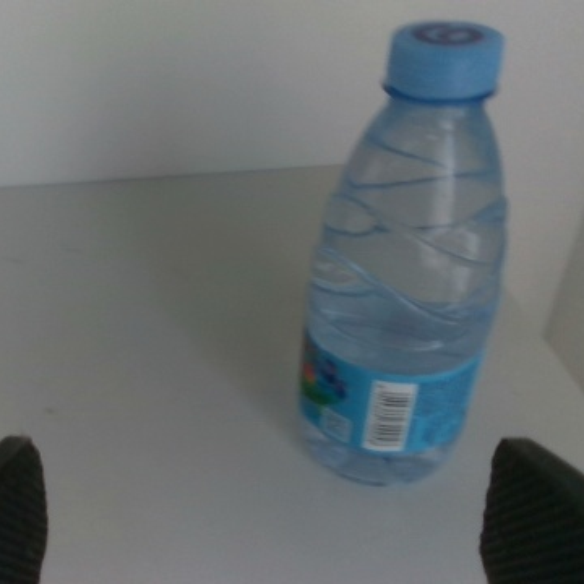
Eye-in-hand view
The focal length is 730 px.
Give the lateral move that would center the gripper on the bottle at pixel (380, 398).

It comes to 44 millimetres right.

Say the depth of the bottle at pixel (380, 398).

It's about 246 millimetres away.

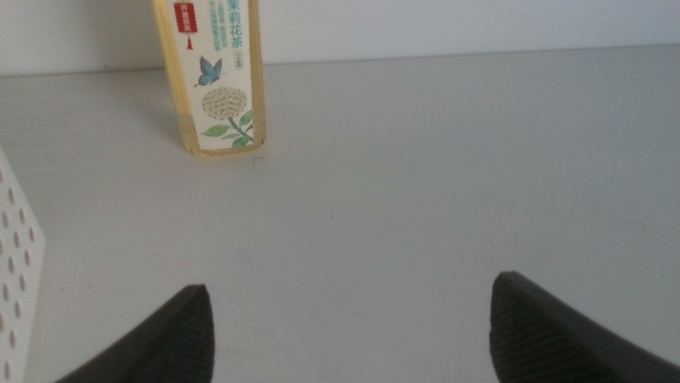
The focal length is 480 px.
Give the lateral move that would center the gripper on the perforated basket at pixel (22, 238).

It comes to 170 millimetres left.

Say the depth of the bottle at pixel (208, 28).

It's about 273 millimetres away.

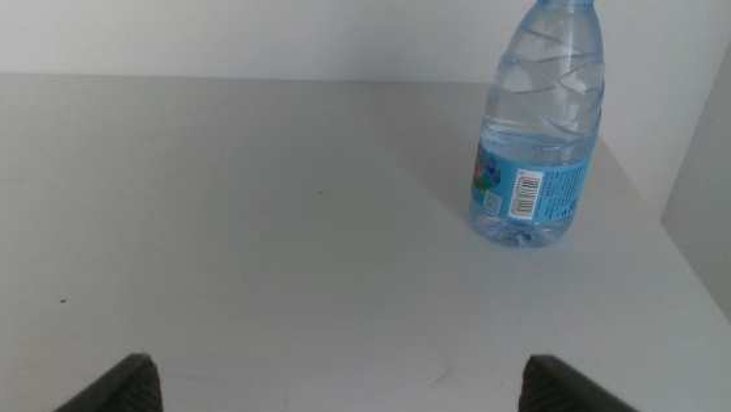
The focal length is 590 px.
Give the lateral move that would center the gripper on the bottle at pixel (540, 125).

It comes to 120 millimetres right.

Say the depth of the bottle at pixel (540, 125).

It's about 332 millimetres away.

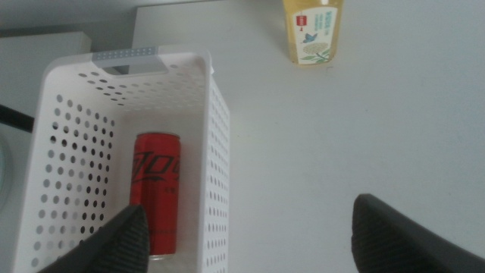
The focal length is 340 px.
Give the lateral move that would center the gripper on the bottle at pixel (314, 15).

It comes to 65 millimetres right.

Say the depth of the bottle at pixel (314, 15).

It's about 331 millimetres away.

